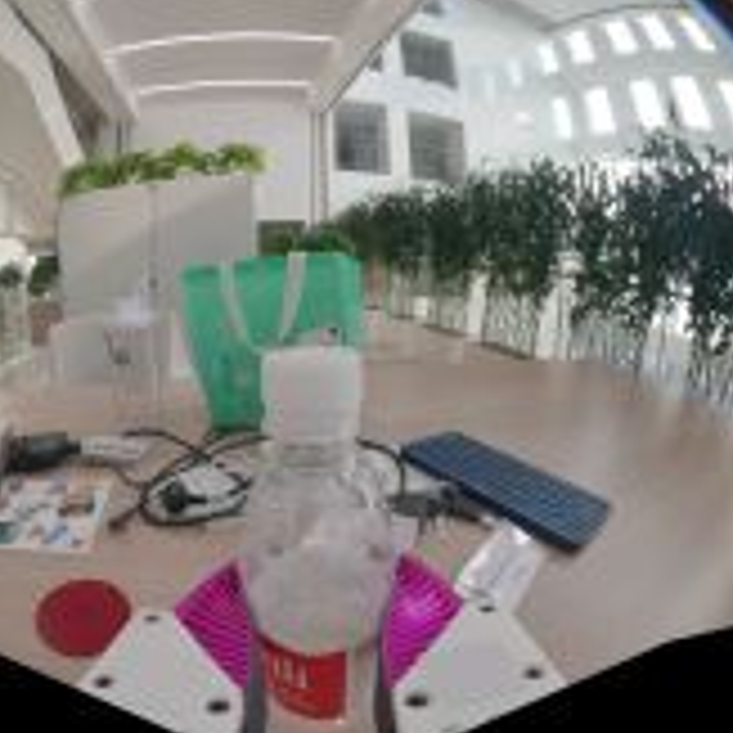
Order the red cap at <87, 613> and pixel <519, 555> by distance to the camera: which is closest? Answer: red cap at <87, 613>
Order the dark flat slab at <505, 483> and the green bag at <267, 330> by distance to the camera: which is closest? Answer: dark flat slab
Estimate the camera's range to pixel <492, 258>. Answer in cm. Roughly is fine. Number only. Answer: 291
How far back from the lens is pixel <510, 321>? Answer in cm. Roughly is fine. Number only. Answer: 297
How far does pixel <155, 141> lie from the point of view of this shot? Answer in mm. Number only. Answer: 5474
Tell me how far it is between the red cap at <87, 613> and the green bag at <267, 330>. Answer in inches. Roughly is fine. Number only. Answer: 17
